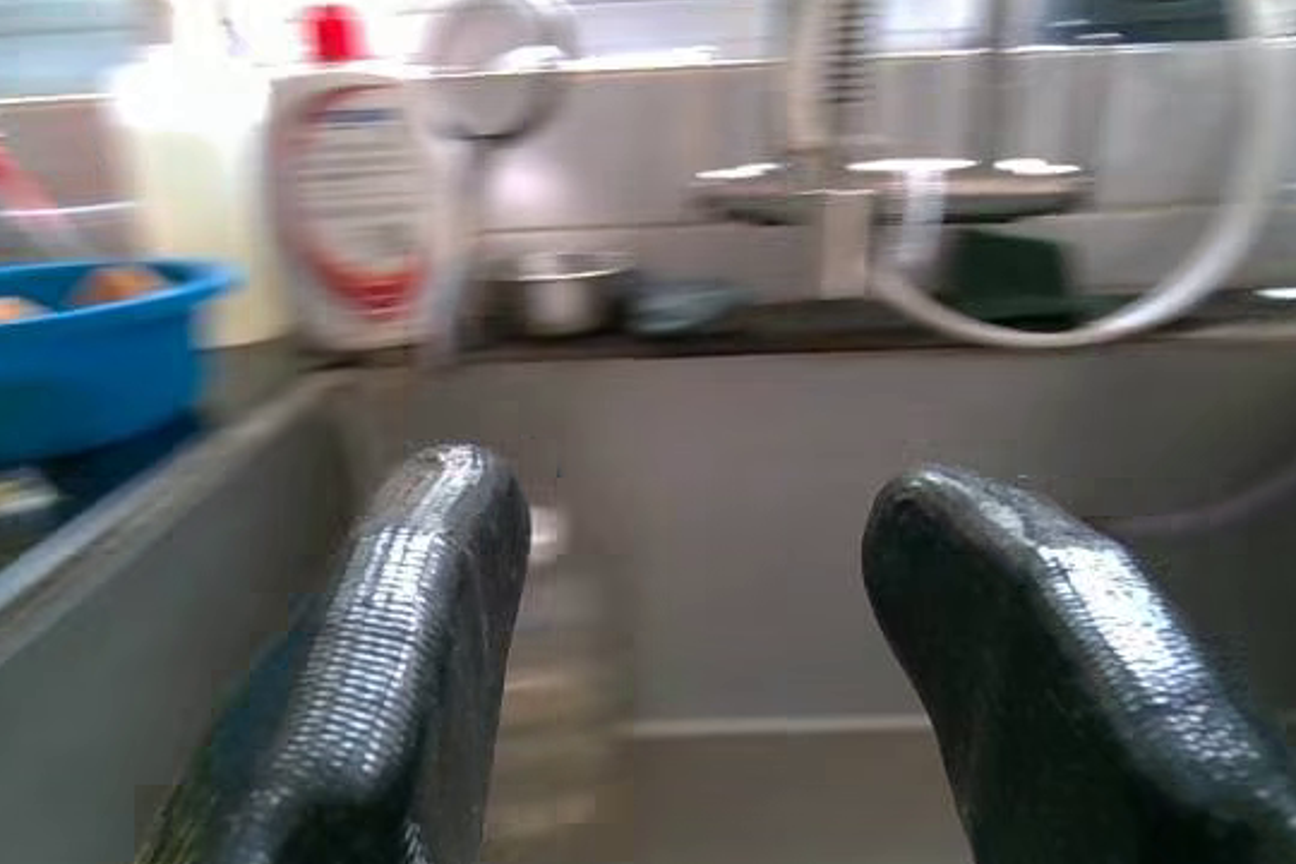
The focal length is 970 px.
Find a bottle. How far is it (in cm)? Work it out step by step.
Position in the image: (354, 186)
Edges: (330, 4), (374, 350)
Size in pixels = sqrt((374 - 330)^2 + (350 - 4)^2) = 349 px
True size: about 15.8 cm
Depth = focal length * true size / size in pixels = 970 * 15.8 / 349 = 43.9 cm
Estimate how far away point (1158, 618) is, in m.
0.065
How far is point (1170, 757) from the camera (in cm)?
5.6
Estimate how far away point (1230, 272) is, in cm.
47.6
